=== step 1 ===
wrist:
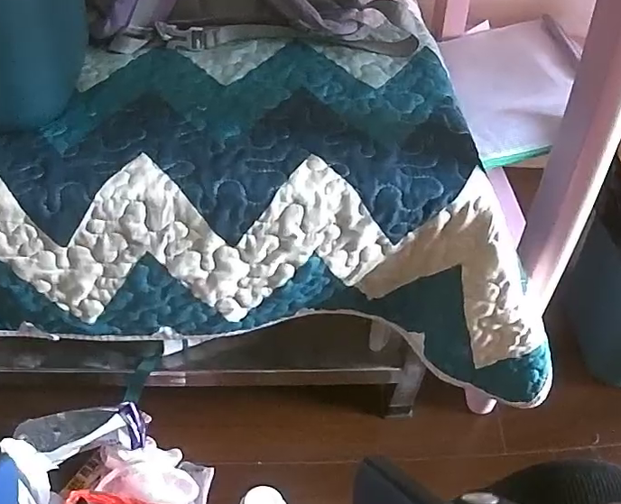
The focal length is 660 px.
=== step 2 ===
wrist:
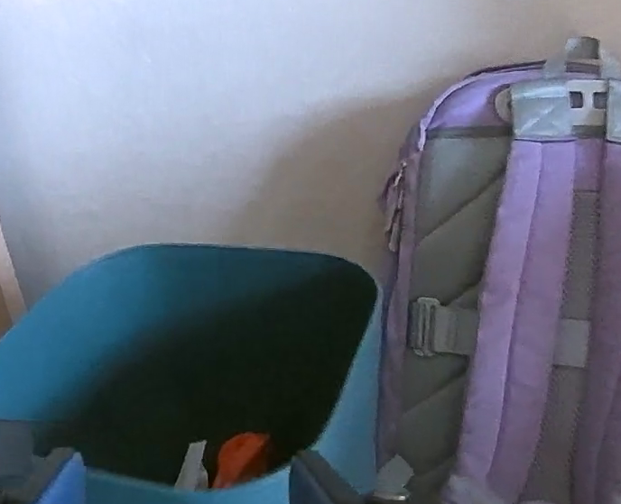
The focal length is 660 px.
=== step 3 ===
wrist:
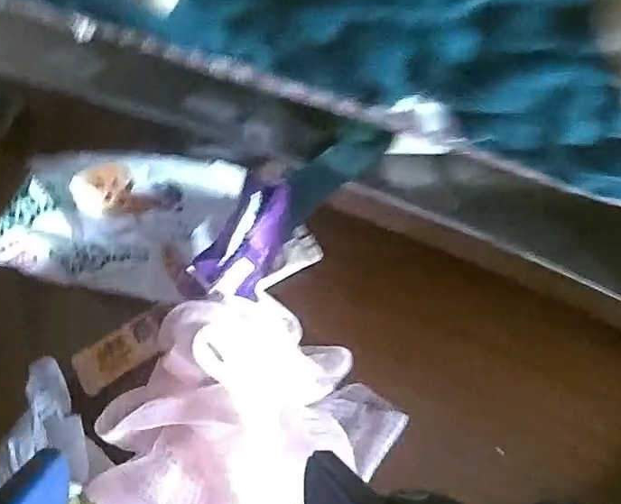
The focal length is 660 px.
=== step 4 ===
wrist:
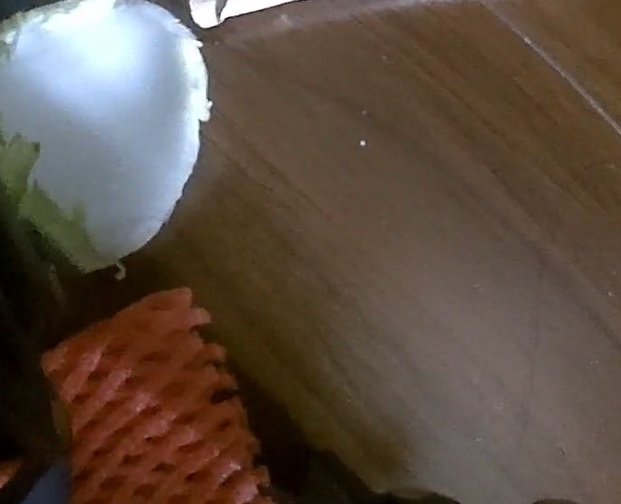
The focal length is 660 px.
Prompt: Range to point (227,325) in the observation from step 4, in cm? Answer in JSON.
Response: {"value_cm": 16}

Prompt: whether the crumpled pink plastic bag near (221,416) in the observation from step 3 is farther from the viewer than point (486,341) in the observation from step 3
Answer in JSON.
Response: {"value": false}

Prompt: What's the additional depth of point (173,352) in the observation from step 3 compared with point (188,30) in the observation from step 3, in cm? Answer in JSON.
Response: {"value_cm": 10}

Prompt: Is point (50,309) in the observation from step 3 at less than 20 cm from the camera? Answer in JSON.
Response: {"value": false}

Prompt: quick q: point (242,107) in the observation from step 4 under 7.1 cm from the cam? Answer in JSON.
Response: {"value": false}

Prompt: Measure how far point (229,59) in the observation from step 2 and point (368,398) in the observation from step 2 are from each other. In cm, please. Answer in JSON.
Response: {"value_cm": 38}

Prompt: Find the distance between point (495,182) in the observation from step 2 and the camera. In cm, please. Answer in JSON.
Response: {"value_cm": 50}

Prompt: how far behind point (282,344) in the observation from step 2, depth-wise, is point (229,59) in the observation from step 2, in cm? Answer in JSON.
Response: {"value_cm": 14}

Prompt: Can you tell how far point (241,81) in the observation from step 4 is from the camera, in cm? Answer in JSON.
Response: {"value_cm": 17}

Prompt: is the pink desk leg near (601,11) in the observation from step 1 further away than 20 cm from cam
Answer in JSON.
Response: {"value": true}

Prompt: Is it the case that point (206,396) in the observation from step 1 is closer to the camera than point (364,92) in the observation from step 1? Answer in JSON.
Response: {"value": false}

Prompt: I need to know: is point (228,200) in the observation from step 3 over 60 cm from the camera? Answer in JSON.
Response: {"value": false}

